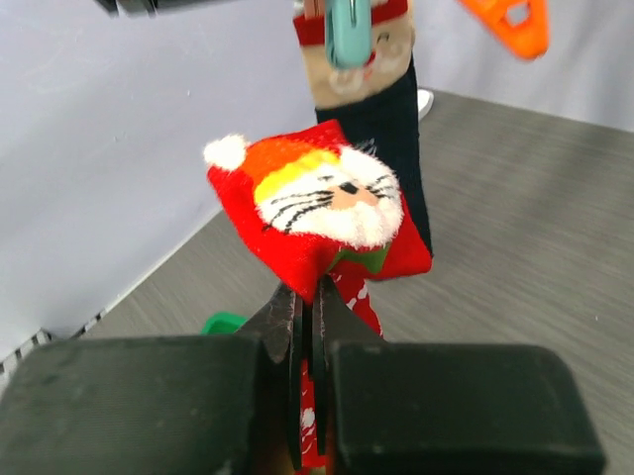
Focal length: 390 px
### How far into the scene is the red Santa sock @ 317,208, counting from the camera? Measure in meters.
0.118 m

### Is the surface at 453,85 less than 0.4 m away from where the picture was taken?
Nope

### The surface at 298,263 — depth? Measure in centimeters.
11.0 cm

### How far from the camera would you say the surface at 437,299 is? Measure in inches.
17.2 in

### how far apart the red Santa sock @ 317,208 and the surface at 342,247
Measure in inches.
0.6 in

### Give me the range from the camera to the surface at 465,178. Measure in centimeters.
53.0 cm

